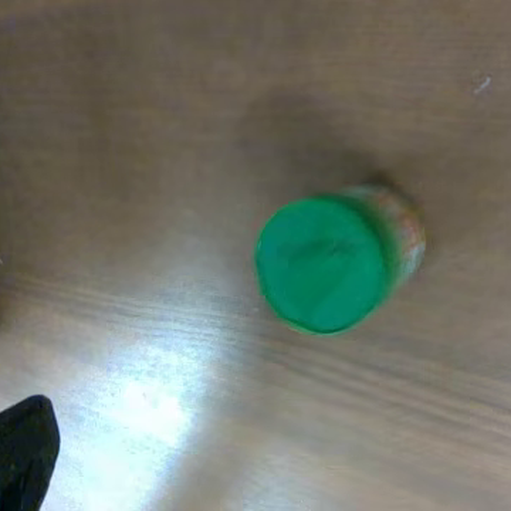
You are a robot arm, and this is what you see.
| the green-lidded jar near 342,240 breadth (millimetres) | 61 |
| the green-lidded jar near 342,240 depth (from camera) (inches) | 8.1 |
